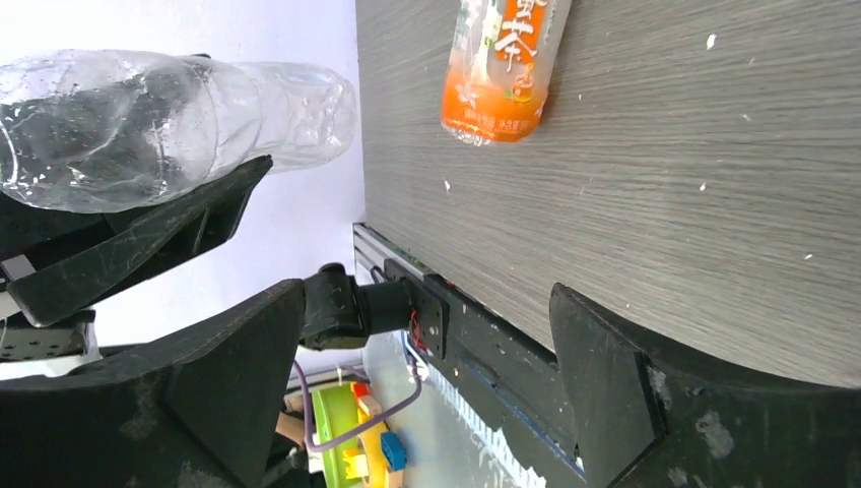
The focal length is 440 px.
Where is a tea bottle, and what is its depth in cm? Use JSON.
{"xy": [503, 70], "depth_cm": 24.6}
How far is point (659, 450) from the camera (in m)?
0.077
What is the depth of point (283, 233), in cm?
77.7
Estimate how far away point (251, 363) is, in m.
0.109
